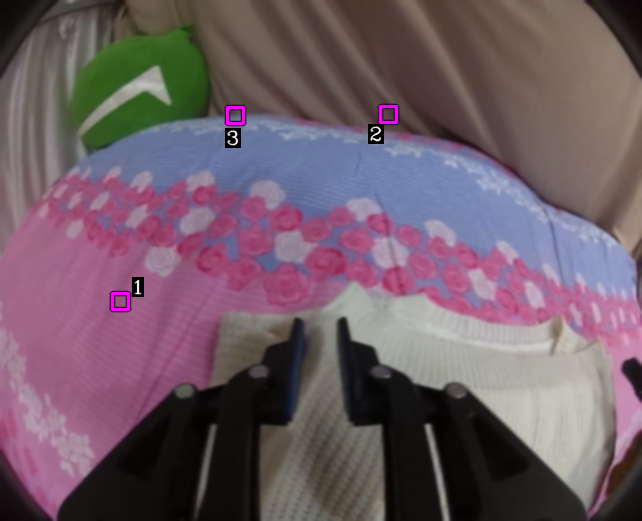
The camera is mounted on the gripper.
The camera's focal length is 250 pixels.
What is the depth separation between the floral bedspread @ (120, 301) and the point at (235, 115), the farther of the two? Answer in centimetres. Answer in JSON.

{"answer_cm": 28}

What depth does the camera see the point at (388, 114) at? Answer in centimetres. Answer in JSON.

{"answer_cm": 38}

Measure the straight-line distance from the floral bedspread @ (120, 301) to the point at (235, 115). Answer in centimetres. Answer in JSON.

{"answer_cm": 45}

